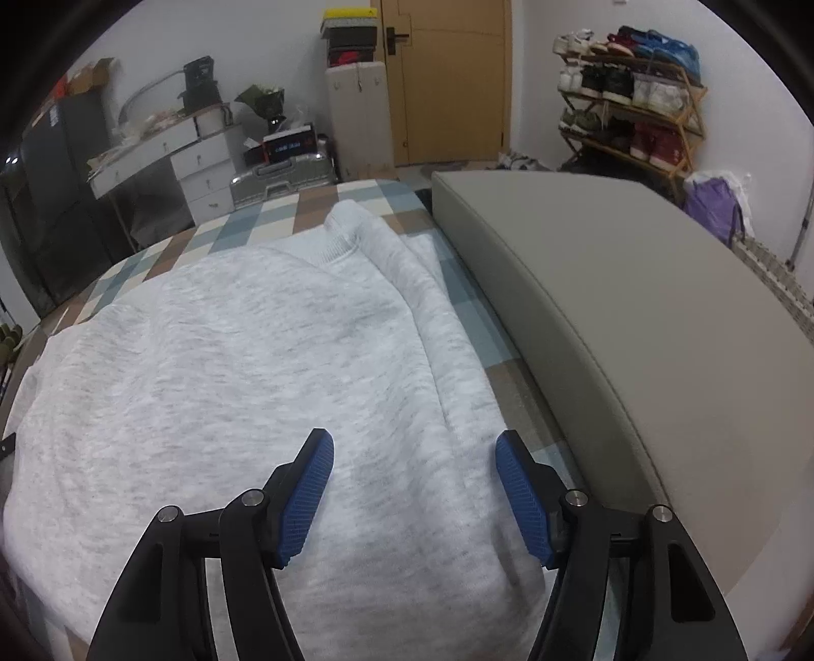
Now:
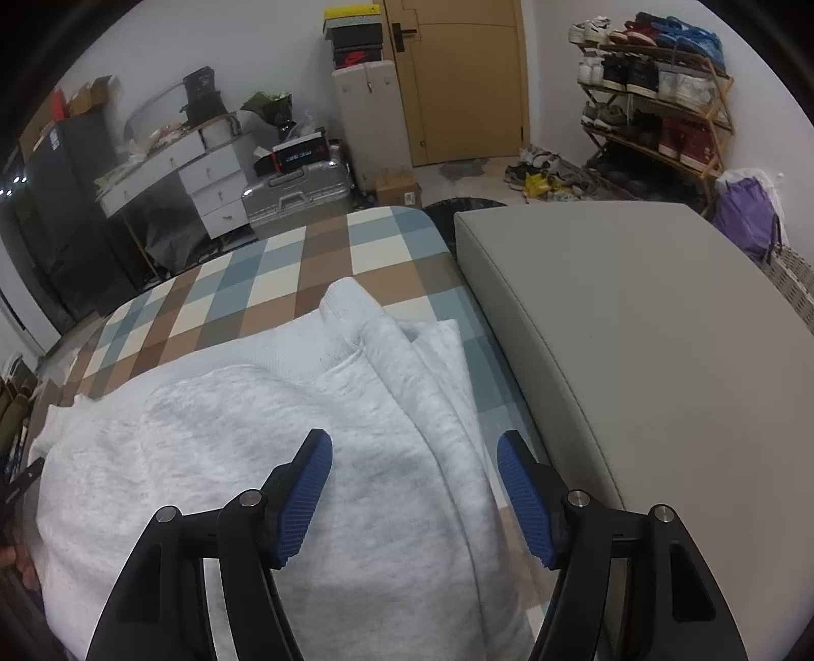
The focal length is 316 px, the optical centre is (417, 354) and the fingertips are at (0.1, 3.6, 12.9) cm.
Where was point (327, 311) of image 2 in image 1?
[332, 221]
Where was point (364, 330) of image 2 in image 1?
[360, 229]
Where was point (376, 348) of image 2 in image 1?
[372, 240]
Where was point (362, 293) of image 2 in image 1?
[361, 208]
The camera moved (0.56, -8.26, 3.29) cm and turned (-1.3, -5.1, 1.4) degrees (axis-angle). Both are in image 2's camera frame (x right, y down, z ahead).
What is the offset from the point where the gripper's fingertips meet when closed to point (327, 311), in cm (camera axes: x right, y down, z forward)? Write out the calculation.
Match in image 1: (332, 221)
Lens distortion: too large to triangulate
Depth by eye ~ 20.8 cm
Right of the camera ~ -6.1 cm
Down from the camera ~ -2.9 cm
From the fingertips = (right, down, depth) - fingertips = (-6.1, -2.9, 20.8) - (0.1, 3.6, 12.9) = (-6.2, -6.5, 7.9) cm
If I closed now, would that point be between the fingertips? no
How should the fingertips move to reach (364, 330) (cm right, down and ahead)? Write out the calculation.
Match in image 1: (360, 229)
Lens distortion: too large to triangulate
Depth by eye ~ 18.6 cm
Right of the camera = (x - centre x) * depth / focal length = (364 - 417) * 18.6 / 316 = -3.1 cm
Down from the camera = (y - centre y) * depth / focal length = (330 - 354) * 18.6 / 316 = -1.4 cm
From the fingertips = (right, down, depth) - fingertips = (-3.1, -1.4, 18.6) - (0.1, 3.6, 12.9) = (-3.2, -5.0, 5.7) cm
If I closed now, would that point be between the fingertips? no
